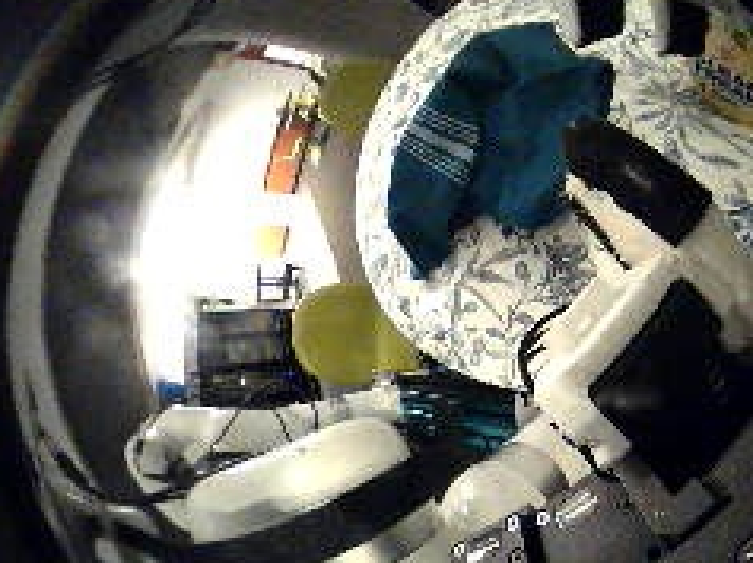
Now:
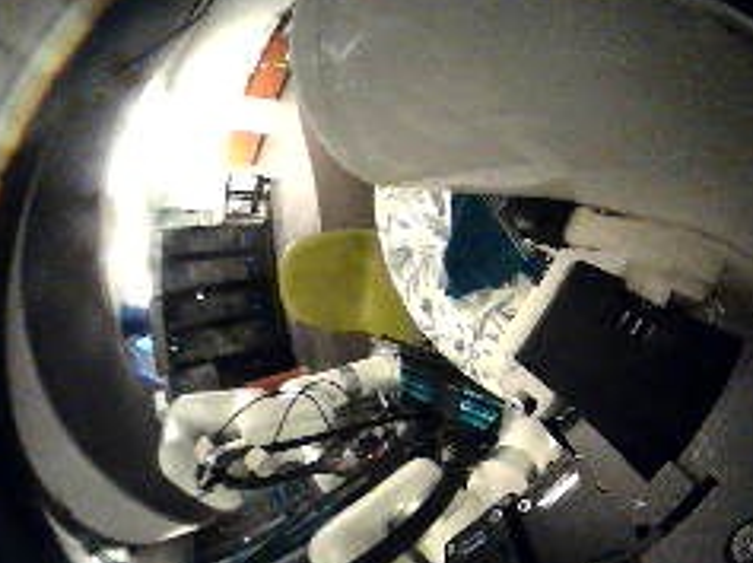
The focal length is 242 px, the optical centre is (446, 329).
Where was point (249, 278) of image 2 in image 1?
[282, 356]
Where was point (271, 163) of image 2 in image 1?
[297, 253]
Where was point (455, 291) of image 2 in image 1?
[420, 267]
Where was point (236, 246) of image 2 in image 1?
[268, 328]
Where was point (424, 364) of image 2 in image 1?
[423, 385]
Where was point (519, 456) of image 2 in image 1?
[529, 456]
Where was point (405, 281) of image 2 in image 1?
[385, 290]
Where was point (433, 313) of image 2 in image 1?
[413, 311]
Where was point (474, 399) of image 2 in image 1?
[483, 413]
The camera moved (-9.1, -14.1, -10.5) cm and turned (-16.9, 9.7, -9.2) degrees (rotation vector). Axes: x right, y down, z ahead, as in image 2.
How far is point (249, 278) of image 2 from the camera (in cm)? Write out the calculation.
Match in image 1: (282, 356)
Lens distortion: too large to triangulate
Depth by eye ≈ 277.0 cm
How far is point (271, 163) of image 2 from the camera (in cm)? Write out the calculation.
Match in image 1: (297, 253)
Lens distortion: too large to triangulate
Depth by eye ≈ 279.3 cm
